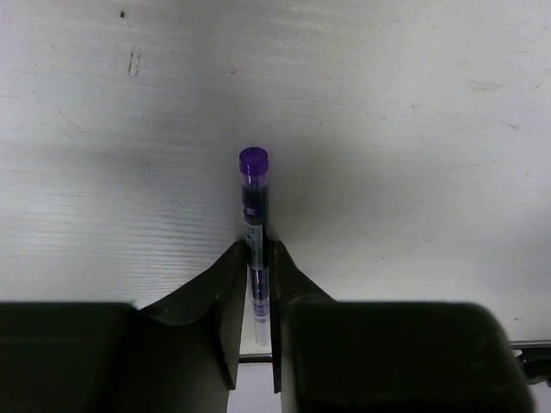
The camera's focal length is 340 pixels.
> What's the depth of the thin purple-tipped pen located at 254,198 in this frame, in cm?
Around 12.2 cm.
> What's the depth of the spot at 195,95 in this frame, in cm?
Around 9.6 cm.
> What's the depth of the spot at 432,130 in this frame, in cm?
Around 11.4 cm.
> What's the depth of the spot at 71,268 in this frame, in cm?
Around 14.6 cm.
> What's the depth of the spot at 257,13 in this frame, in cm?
Around 8.2 cm.
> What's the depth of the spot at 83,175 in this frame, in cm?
Around 11.1 cm.
